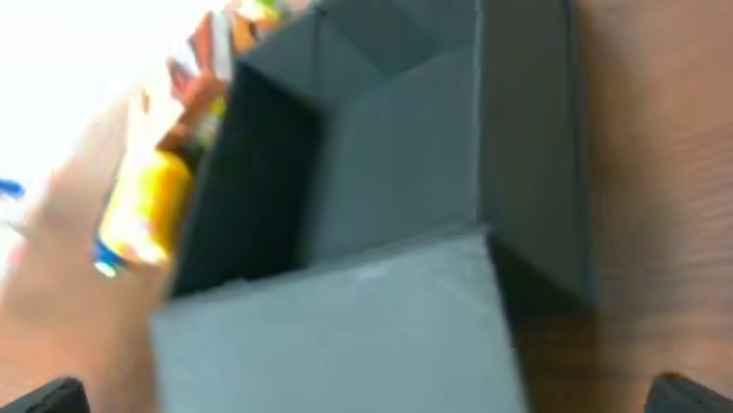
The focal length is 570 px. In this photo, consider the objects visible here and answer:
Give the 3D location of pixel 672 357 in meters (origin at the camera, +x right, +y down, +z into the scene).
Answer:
(0.103, 0.051, 0.192)

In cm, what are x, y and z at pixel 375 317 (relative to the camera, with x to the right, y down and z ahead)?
(0.3, 3.7, 19.0)

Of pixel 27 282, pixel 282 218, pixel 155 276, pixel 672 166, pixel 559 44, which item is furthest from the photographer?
pixel 27 282

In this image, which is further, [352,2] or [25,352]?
[25,352]

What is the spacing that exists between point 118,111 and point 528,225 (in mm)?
782

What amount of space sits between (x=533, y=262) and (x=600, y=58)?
131mm

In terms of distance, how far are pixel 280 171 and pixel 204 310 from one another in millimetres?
151

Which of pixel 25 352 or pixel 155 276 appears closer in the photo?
pixel 155 276

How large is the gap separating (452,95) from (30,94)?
938mm

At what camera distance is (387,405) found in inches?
7.24

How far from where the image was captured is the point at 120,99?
34.04 inches

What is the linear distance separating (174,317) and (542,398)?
16.1 cm

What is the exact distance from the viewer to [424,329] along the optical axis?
0.178 metres

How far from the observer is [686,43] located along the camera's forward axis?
244mm

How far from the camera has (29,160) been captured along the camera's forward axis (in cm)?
112.3

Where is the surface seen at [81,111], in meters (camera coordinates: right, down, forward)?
(-0.508, -0.169, 1.008)

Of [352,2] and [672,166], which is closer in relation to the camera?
[672,166]

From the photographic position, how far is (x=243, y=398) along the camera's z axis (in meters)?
0.226

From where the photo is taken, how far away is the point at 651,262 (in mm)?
211

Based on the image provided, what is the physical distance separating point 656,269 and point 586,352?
40mm

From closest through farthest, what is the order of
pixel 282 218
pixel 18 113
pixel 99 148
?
pixel 282 218, pixel 99 148, pixel 18 113

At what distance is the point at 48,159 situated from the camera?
1099 mm

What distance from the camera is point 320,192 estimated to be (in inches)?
14.87
